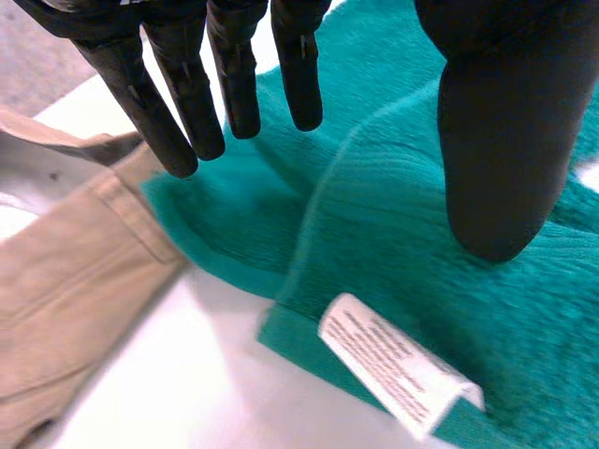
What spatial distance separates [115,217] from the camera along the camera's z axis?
0.600 ft

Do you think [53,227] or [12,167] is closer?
[53,227]

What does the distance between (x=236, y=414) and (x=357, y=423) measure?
0.168 feet

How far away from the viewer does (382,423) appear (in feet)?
0.480

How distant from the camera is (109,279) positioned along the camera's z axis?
189 millimetres

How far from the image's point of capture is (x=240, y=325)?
17.8 centimetres

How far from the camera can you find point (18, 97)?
18.96 inches

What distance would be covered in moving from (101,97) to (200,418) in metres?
0.425

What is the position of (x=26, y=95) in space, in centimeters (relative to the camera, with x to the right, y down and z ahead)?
(-36.5, -17.6, 48.6)

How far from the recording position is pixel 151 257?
19.5cm

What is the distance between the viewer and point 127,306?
18.8cm

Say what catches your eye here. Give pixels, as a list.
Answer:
- towel (392, 234)
- white label (398, 366)

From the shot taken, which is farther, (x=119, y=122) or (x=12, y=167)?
(x=119, y=122)

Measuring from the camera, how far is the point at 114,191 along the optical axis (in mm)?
178

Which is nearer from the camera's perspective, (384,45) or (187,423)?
(187,423)

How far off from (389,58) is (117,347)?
25.6 centimetres

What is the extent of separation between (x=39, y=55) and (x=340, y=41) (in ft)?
1.380

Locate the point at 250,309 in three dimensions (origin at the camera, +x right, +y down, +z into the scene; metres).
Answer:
(-0.025, 0.040, 0.181)
